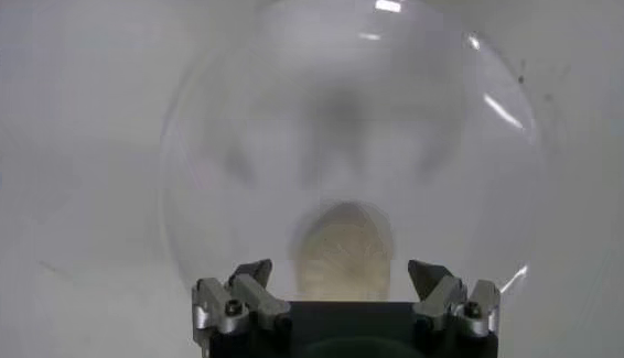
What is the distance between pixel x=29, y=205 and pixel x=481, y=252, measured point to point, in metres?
Around 0.381 metres.

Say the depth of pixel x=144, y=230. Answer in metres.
I'd say 0.301 metres.

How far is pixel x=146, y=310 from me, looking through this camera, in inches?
About 11.8 inches.

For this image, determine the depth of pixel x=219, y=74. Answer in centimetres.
That's 29.1 centimetres.

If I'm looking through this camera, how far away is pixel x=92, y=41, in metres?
Looks like 0.302 metres.

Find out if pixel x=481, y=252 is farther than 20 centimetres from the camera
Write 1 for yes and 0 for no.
1

